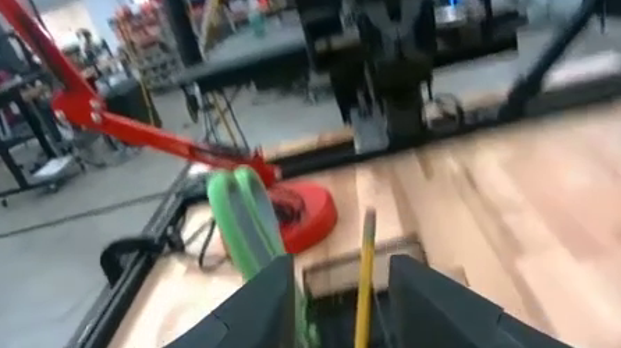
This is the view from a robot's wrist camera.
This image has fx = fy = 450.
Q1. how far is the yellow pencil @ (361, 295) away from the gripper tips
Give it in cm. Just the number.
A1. 16.9

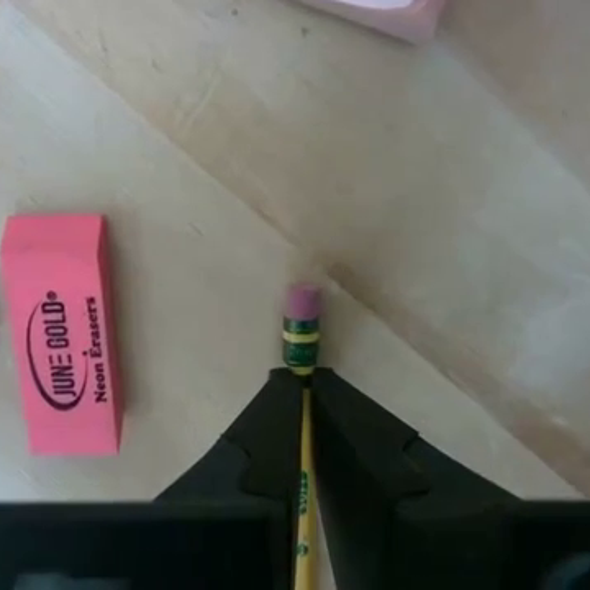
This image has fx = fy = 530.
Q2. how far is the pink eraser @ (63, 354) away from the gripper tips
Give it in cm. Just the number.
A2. 4.9

